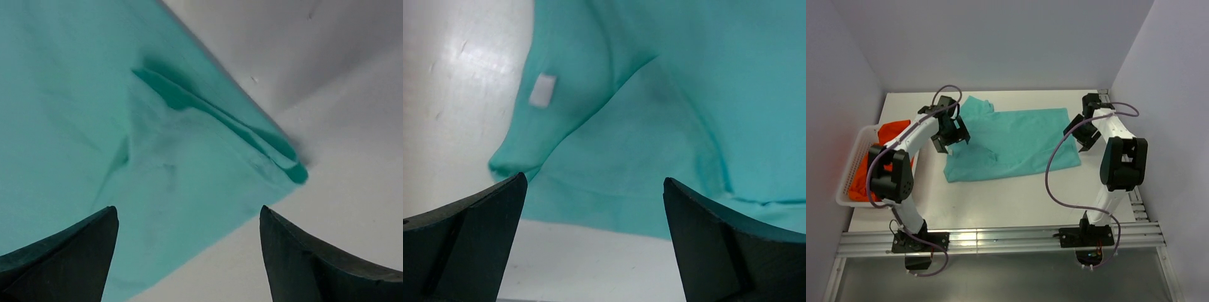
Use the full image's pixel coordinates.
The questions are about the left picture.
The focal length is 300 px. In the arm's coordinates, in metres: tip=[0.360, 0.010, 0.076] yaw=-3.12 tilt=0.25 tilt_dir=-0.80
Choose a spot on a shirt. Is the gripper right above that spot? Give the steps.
Shirt: at (48, 113)
Where the gripper would land: (207, 147)
Offset right in the picture ≈ -0.109 m
Offset up in the picture ≈ 0.017 m
Picture right, in the arm's axes = (cos(yaw), sin(yaw)) = (cos(-3.12), sin(-3.12)) = (-1.000, -0.022)
Picture up, in the arm's axes = (-sin(yaw), cos(yaw)) = (0.022, -1.000)
Move = offset right * picture right + offset up * picture up = -0.109 * (-1.000, -0.022) + 0.017 * (0.022, -1.000) = (0.109, -0.015) m
New position = tip + move = (0.360, 0.010) + (0.109, -0.015) = (0.469, -0.005) m
Distance to move = sqrt(0.109^2 + (-0.015)^2) = 0.110 m
Lined up (within 0.02 m)? 0.110 >= 0.02, so no
